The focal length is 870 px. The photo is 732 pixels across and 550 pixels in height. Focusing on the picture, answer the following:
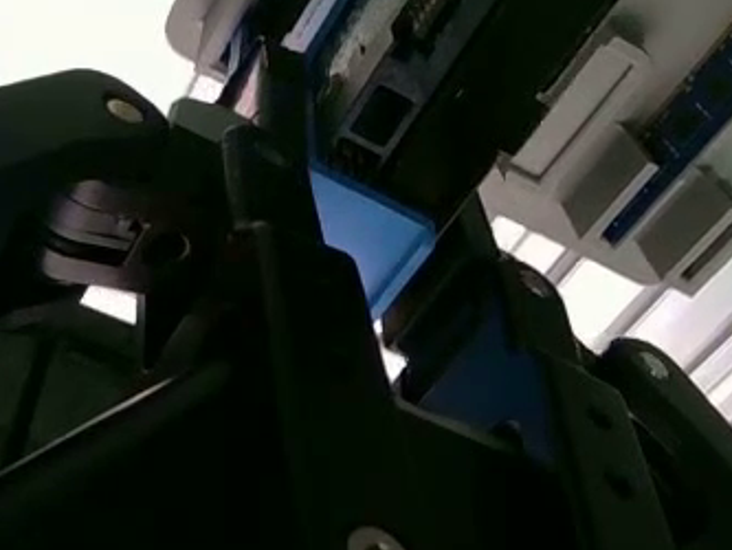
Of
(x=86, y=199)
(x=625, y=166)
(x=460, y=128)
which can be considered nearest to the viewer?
(x=86, y=199)

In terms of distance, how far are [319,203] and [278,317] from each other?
0.141 ft

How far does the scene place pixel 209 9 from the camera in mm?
250

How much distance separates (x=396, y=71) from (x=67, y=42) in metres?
0.179

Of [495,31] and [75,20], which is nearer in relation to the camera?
[495,31]

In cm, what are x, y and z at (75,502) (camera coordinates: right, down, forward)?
(-2.3, 1.8, 6.9)

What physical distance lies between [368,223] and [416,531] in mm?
63

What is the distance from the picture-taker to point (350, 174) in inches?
5.07

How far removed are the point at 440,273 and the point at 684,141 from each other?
171mm

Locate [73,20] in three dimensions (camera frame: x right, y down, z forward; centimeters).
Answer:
(-9.2, -8.0, 26.3)

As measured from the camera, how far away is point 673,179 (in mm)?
278

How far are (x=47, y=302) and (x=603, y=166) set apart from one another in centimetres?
22.8

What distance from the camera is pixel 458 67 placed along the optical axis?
0.404ft

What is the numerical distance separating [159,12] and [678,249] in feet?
0.626

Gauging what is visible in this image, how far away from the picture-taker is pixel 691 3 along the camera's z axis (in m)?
0.272

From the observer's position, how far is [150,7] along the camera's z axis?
0.262 m

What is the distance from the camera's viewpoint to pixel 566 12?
0.384ft

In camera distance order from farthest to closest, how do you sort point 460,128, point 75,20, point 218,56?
point 75,20 → point 218,56 → point 460,128

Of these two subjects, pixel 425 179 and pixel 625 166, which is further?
pixel 625 166

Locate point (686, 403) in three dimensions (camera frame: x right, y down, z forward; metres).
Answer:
(0.043, 0.017, 0.123)

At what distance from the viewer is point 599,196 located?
29.4 cm

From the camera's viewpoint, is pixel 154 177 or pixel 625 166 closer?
pixel 154 177

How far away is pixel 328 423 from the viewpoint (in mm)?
79
